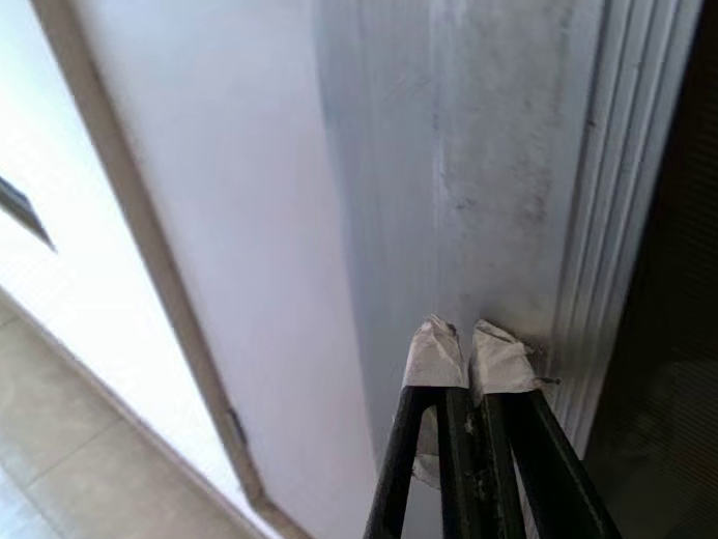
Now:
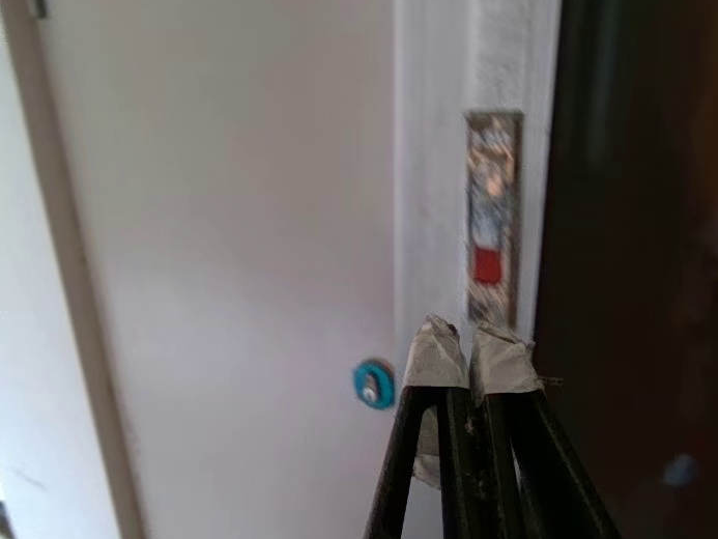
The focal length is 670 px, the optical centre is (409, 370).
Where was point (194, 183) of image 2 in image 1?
out of view
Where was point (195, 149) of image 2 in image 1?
out of view
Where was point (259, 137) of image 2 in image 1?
out of view
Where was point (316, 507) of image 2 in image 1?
[333, 238]
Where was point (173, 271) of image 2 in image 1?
out of view
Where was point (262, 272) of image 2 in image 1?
out of view
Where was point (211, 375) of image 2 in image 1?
[187, 43]
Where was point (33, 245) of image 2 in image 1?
out of view
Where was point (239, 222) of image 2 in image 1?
out of view
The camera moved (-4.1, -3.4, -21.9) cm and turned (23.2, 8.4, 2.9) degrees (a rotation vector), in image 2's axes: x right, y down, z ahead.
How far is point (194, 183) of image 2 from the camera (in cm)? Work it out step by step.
Same point in image 1: out of view, so can't triangulate
Estimated depth ≈ 69.0 cm
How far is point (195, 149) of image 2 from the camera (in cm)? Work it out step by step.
Same point in image 1: out of view, so can't triangulate
Estimated depth ≈ 67.1 cm
